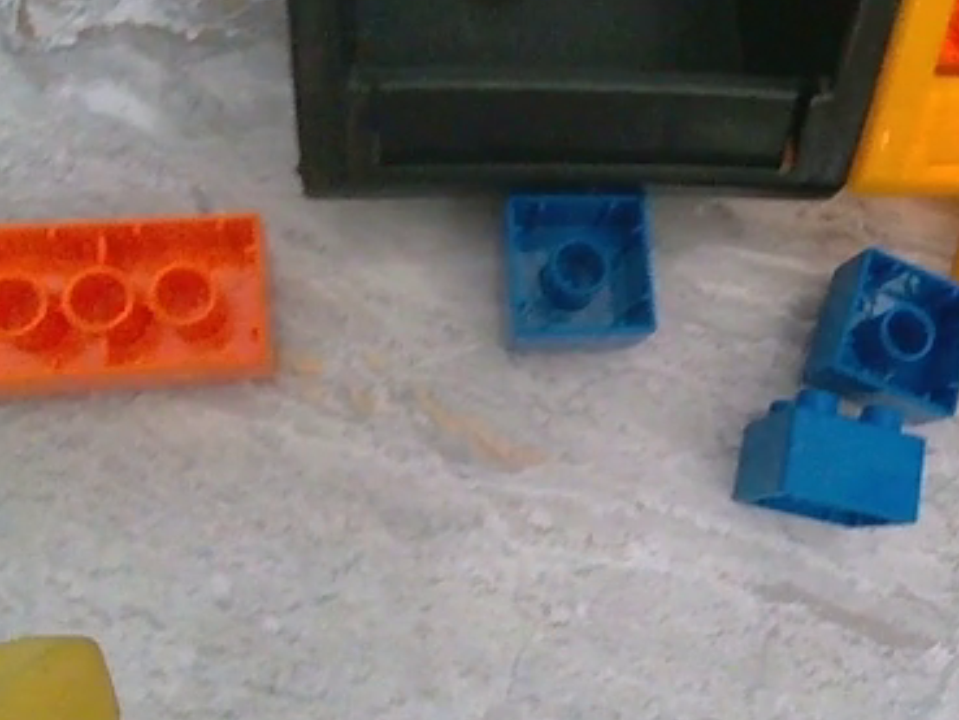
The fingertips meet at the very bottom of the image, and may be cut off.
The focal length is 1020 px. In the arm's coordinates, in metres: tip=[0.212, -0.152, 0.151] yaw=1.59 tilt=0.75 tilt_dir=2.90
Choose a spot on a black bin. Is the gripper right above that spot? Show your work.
Black bin: pixel (687, 37)
Where the gripper would land: (473, 641)
Error right in the picture ≈ 0.049 m
Error up in the picture ≈ 0.149 m
Picture right, in the arm's axes = (cos(yaw), sin(yaw)) = (cos(1.59), sin(1.59)) = (-0.019, 1.000)
Picture up, in the arm's axes = (-sin(yaw), cos(yaw)) = (-1.000, -0.019)
Move = error right × picture right + error up × picture up = 0.049 × (-0.019, 1.000) + 0.149 × (-1.000, -0.019) = (-0.150, 0.046) m
New position = tip + move = (0.212, -0.152) + (-0.150, 0.046) = (0.062, -0.106) m
Distance to move = √((-0.150)² + 0.046²) = 0.157 m
Lined up (within 0.02 m)? 0.157 ≥ 0.02, so no
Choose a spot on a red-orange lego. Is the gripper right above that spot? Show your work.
Red-orange lego: pixel (81, 305)
Where the gripper would land: (473, 641)
Error right in the picture ≈ -0.083 m
Error up in the picture ≈ 0.065 m
Picture right, in the arm's axes = (cos(yaw), sin(yaw)) = (cos(1.59), sin(1.59)) = (-0.019, 1.000)
Picture up, in the arm's axes = (-sin(yaw), cos(yaw)) = (-1.000, -0.019)
Move = error right × picture right + error up × picture up = -0.083 × (-0.019, 1.000) + 0.065 × (-1.000, -0.019) = (-0.063, -0.084) m
New position = tip + move = (0.212, -0.152) + (-0.063, -0.084) = (0.149, -0.236) m
Distance to move = √((-0.063)² + (-0.084)²) = 0.105 m
Lined up (within 0.02 m)? 0.105 ≥ 0.02, so no
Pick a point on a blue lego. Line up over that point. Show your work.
Blue lego: pixel (895, 331)
Where the gripper would land: (473, 641)
Error right in the picture ≈ 0.095 m
Error up in the picture ≈ 0.070 m
Picture right, in the arm's axes = (cos(yaw), sin(yaw)) = (cos(1.59), sin(1.59)) = (-0.019, 1.000)
Picture up, in the arm's axes = (-sin(yaw), cos(yaw)) = (-1.000, -0.019)
Move = error right × picture right + error up × picture up = 0.095 × (-0.019, 1.000) + 0.070 × (-1.000, -0.019) = (-0.072, 0.094) m
New position = tip + move = (0.212, -0.152) + (-0.072, 0.094) = (0.140, -0.058) m
Distance to move = √((-0.072)² + 0.094²) = 0.118 m
Lined up before moving (within 0.02 m)? 0.118 ≥ 0.02, so no
